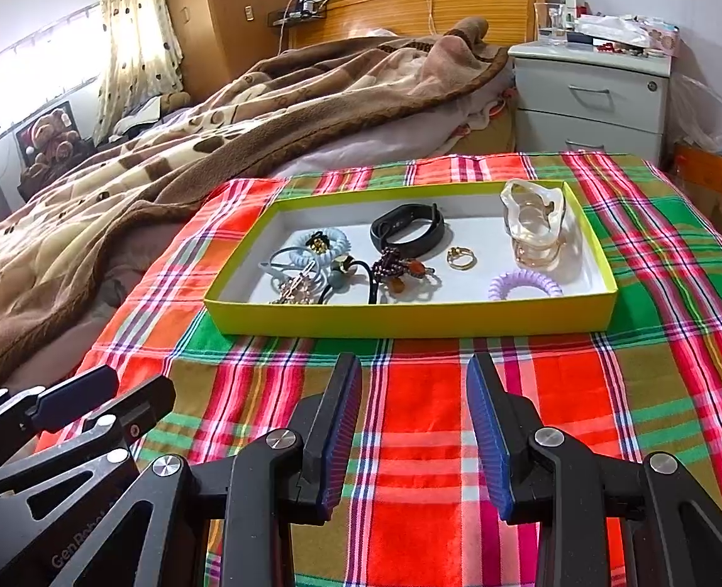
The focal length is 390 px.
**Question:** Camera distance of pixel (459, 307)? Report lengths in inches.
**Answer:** 8.5 inches

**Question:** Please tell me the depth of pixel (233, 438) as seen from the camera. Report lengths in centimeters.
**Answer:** 21.3 centimeters

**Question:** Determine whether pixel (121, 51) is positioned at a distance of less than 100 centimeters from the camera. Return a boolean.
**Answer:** False

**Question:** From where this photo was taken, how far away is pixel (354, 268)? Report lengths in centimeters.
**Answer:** 30.2 centimeters

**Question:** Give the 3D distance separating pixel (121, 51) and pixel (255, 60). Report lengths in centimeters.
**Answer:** 101.2 centimeters

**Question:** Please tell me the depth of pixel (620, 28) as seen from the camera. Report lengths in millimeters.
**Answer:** 662 millimeters

